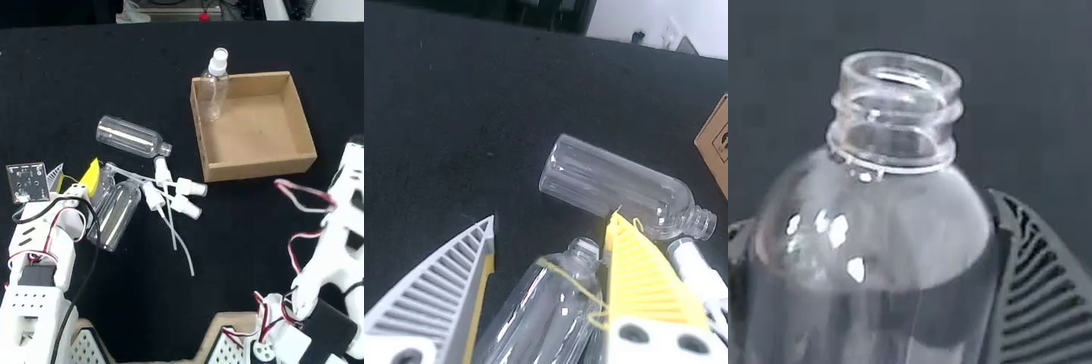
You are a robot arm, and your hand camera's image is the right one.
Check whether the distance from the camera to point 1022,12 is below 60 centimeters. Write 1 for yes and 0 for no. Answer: 1
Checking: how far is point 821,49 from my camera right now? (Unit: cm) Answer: approx. 27.3 centimeters
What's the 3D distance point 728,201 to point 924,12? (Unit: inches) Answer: approx. 5.2 inches
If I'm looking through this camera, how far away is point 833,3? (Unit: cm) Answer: approx. 28.7 centimeters
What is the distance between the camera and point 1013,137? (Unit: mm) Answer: approx. 276 millimeters
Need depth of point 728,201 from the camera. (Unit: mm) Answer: approx. 228 millimeters
